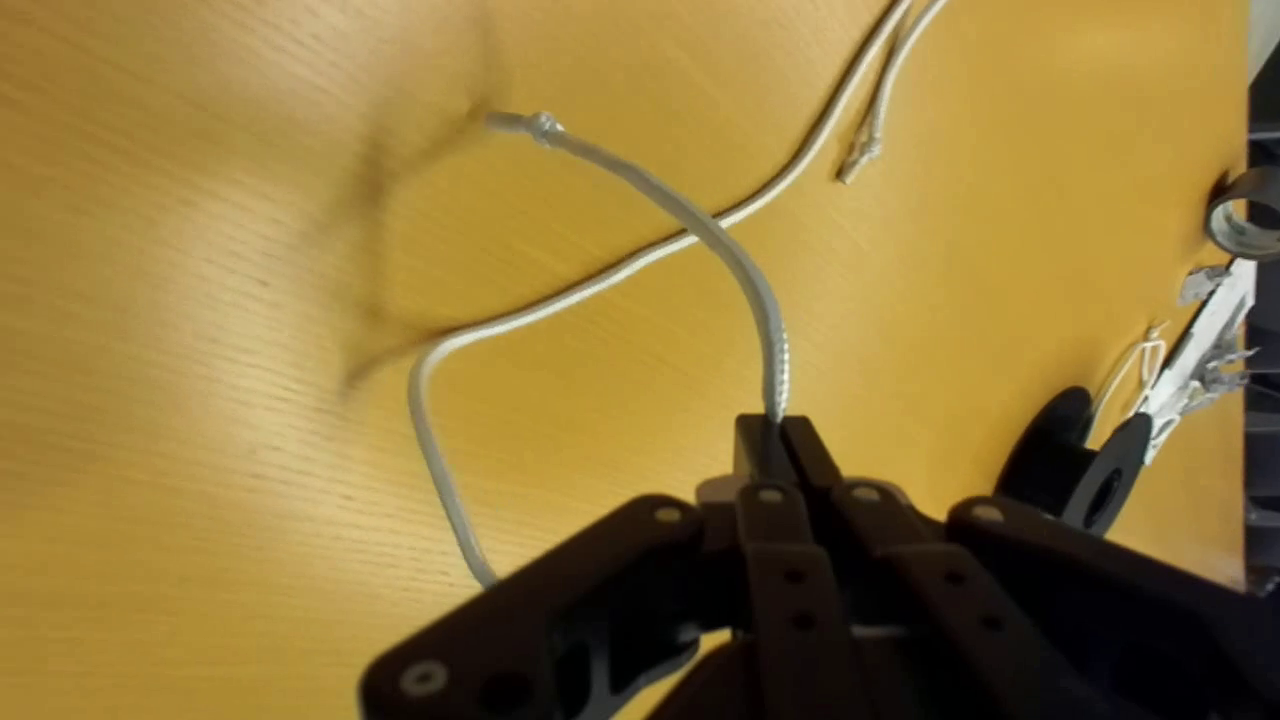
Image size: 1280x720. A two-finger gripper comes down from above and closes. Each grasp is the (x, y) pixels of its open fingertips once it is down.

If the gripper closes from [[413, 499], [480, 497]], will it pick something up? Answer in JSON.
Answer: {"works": false, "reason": "slips"}

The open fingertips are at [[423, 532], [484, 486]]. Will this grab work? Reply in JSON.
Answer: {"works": true}

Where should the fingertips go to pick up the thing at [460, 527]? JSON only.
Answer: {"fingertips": [[424, 530], [482, 496]]}

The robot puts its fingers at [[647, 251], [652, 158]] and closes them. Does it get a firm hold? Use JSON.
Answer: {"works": true}

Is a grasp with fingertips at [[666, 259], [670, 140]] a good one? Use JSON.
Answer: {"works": true}

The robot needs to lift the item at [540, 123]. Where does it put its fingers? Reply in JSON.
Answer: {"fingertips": [[586, 198], [747, 193]]}

